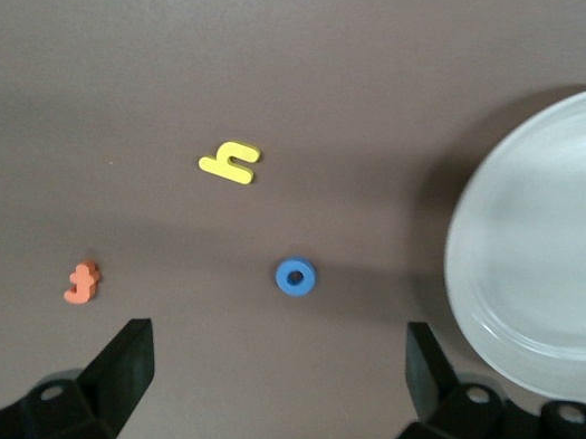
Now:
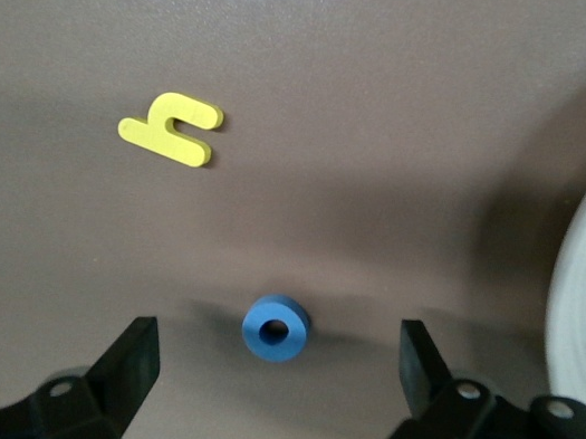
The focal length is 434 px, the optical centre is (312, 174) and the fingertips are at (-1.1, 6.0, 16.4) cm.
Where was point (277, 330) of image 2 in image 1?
[297, 277]
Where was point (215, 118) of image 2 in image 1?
[256, 155]
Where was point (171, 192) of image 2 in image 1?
[230, 199]
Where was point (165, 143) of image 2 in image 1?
[227, 171]
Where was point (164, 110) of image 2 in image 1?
[226, 151]
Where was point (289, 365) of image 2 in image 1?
[305, 298]
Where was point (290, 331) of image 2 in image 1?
[305, 277]
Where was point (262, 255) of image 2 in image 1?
[286, 232]
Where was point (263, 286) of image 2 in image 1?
[287, 251]
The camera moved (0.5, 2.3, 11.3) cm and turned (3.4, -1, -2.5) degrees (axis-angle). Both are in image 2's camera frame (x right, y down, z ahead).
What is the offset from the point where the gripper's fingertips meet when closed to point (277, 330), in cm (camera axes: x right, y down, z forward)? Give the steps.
In image 1: (297, 277)
Lens distortion: small
Corrected for the turn = (297, 277) rotated by (-3.4, 1, 2.5) degrees = (299, 304)
Disparity in y = 304 - 330 = -26 px
Pixels from centre = 304 - 174 = 130 px
Depth = (focal length * move down - pixels from centre * move ahead) / disparity = (434 * 2.3 - 130 * 11.3) / (-26) = (998.2 - 1469) / (-26) = -470.8 / (-26) = 18.1 cm
Right of the camera = (x - centre x) * depth / focal length = (277 - 312) * 18.1 / 434 = -1.5 cm
Down from the camera = (y - centre y) * depth / focal length = (330 - 174) * 18.1 / 434 = 6.5 cm
Offset = (right, down, depth) - fingertips = (-1.5, 6.5, 18.1) - (-1.1, 6.0, 16.4) = (-0.4, 0.5, 1.7) cm
Between the fingers? no
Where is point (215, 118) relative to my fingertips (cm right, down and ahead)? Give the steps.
In image 1: (256, 155)
Lens distortion: small
Corrected for the turn = (256, 155) rotated by (-3.4, 1, 2.5) degrees = (264, 179)
Disparity in y = 179 - 118 = 61 px
Pixels from centre = 179 - 174 = 5 px
Depth = (focal length * move down - pixels from centre * move ahead) / disparity = (434 * 2.3 - 5 * 11.3) / 61 = (998.2 - 56.5) / 61 = 941.7 / 61 = 15.4 cm
Right of the camera = (x - centre x) * depth / focal length = (215 - 312) * 15.4 / 434 = -3.4 cm
Down from the camera = (y - centre y) * depth / focal length = (118 - 174) * 15.4 / 434 = -2.0 cm
Offset = (right, down, depth) - fingertips = (-3.4, -2.0, 15.4) - (-1.1, 6.0, 16.4) = (-2.3, -8.0, -1.0) cm
Between the fingers? no
